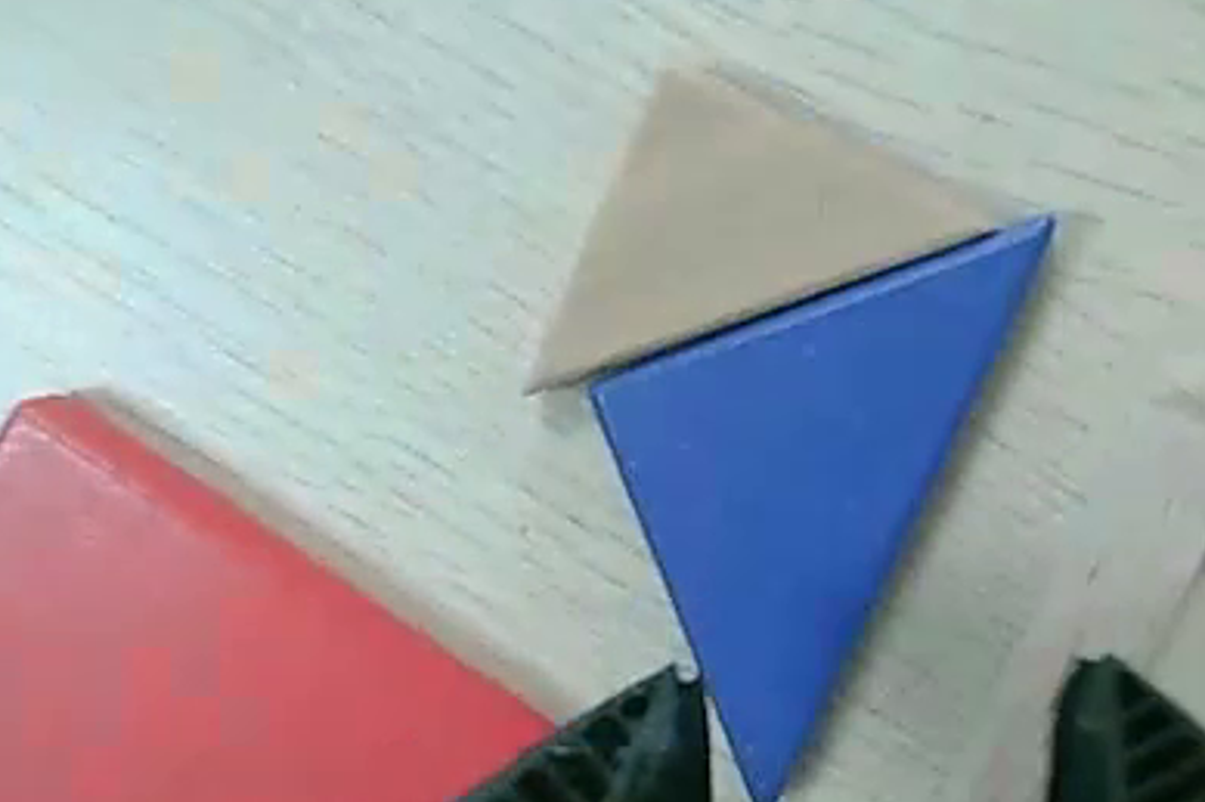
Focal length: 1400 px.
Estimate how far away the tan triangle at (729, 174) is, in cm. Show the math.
Physical size ≈ 2.5 cm
Endpoints: (690, 69), (778, 307)
Size in the image = sqrt((778 - 690)^2 + (307 - 69)^2) = 254 px
Distance = focal length * physical size / size in the image = 1400 * 2.5 / 254 = 13.8 cm
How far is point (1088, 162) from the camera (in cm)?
14.0
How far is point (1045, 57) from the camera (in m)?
0.139
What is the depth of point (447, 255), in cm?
14.6
